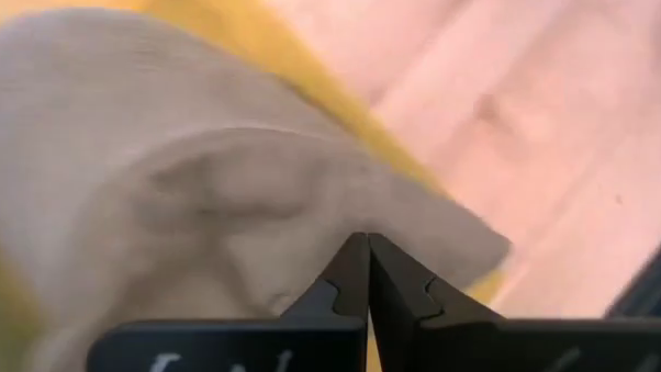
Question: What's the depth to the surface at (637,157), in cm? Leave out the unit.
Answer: 21

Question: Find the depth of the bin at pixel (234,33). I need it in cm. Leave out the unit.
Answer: 20

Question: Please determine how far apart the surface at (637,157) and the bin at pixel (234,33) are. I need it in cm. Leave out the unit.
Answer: 25

